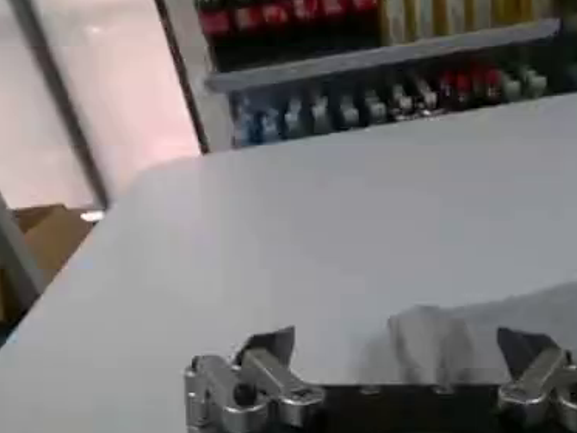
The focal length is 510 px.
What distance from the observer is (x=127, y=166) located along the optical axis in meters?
2.11

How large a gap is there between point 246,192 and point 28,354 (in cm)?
21.7

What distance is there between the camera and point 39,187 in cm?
218.0

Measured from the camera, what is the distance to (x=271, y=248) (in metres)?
0.39

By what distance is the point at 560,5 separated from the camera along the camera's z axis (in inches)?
45.52

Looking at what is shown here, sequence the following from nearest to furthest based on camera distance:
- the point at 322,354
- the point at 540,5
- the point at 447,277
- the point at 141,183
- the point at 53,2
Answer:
the point at 322,354 → the point at 447,277 → the point at 141,183 → the point at 540,5 → the point at 53,2

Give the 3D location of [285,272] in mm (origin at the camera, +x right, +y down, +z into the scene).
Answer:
(-1, 39, 357)

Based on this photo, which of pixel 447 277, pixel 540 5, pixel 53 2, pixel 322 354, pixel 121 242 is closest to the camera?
pixel 322 354

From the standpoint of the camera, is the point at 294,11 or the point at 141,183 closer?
the point at 141,183

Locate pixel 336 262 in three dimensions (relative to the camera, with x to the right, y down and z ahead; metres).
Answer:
(0.034, 0.032, 0.354)

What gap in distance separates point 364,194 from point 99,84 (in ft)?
5.77

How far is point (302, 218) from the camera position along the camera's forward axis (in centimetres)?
42.1

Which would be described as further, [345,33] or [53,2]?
[53,2]

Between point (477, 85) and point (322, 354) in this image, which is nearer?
point (322, 354)

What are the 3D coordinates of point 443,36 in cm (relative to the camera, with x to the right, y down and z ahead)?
(38.4, -44.7, 121.8)

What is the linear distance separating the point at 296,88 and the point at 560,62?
0.74 metres

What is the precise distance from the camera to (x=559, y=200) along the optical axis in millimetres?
358

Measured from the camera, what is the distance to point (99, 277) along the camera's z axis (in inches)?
16.15

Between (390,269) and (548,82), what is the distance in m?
1.24

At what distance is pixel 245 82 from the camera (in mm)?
1291

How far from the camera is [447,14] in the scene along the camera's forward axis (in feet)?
3.93

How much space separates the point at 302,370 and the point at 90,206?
82.38 inches

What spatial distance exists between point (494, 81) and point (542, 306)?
3.774 ft
